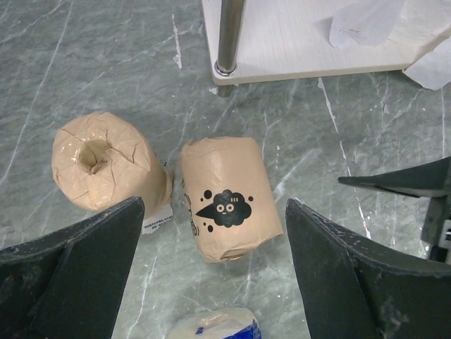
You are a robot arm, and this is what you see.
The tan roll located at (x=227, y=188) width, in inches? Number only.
3.7
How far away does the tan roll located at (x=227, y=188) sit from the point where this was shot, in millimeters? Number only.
298
